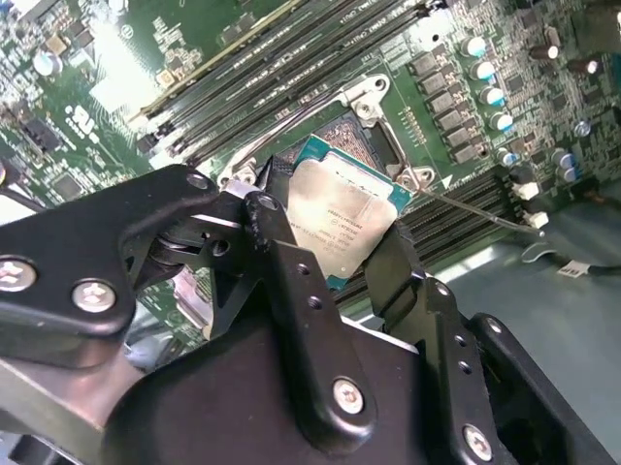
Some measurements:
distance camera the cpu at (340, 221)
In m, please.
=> 0.15 m
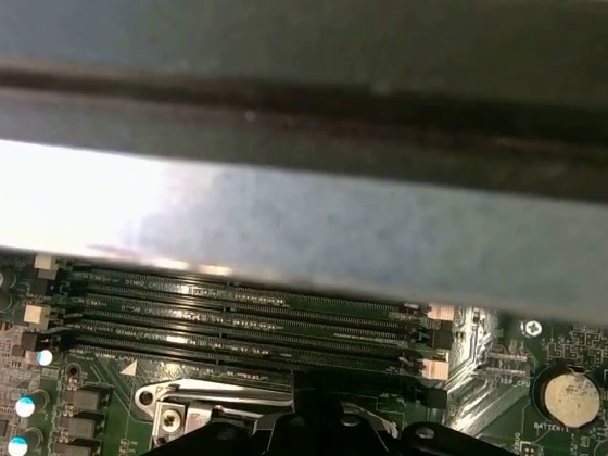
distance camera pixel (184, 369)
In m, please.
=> 0.17 m
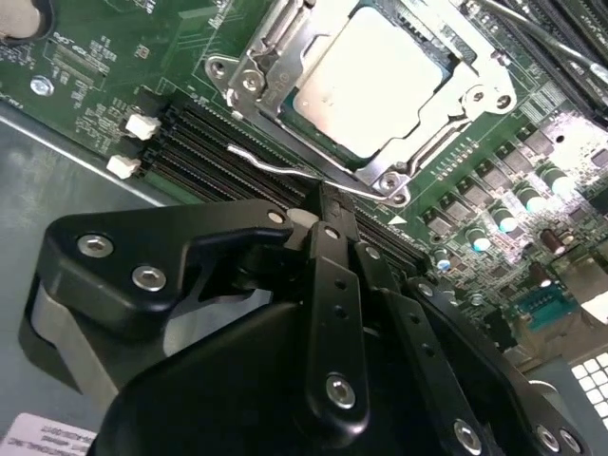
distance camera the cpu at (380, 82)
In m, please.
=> 0.14 m
